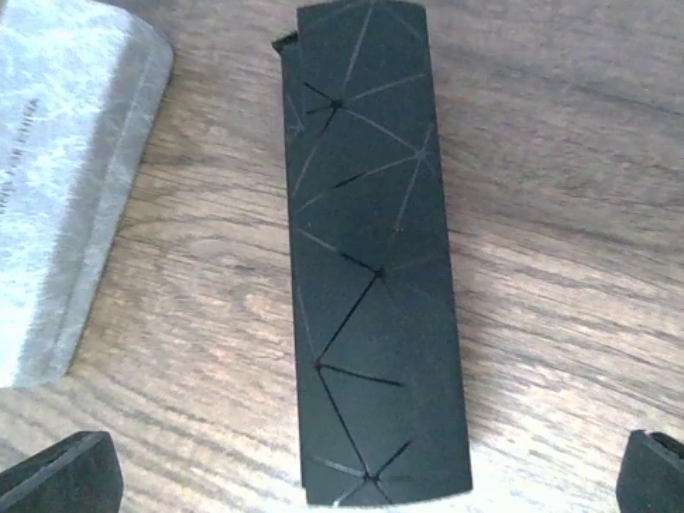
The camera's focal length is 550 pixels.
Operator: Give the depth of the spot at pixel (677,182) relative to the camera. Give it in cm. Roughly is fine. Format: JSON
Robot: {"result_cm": 18}
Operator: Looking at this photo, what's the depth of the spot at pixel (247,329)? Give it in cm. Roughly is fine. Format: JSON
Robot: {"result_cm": 23}
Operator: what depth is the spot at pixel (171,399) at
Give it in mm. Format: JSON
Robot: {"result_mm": 236}
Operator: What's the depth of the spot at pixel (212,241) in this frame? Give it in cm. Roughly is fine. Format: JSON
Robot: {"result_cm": 24}
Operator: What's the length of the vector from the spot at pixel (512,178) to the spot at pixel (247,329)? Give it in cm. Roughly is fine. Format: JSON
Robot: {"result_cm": 12}
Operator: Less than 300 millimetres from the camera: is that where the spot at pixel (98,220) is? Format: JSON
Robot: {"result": true}
